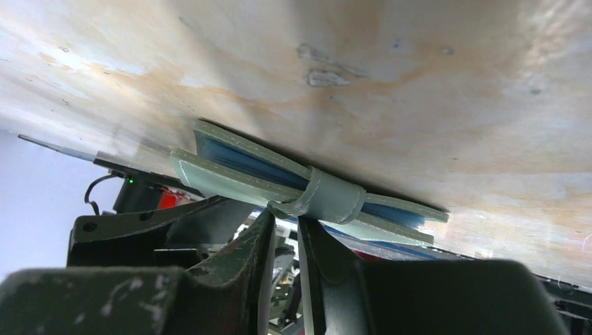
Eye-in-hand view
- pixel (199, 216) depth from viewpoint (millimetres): 203
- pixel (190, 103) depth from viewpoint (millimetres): 80
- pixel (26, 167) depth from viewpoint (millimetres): 591
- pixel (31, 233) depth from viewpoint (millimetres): 618
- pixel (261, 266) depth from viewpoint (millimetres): 107
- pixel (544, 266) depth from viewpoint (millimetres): 178
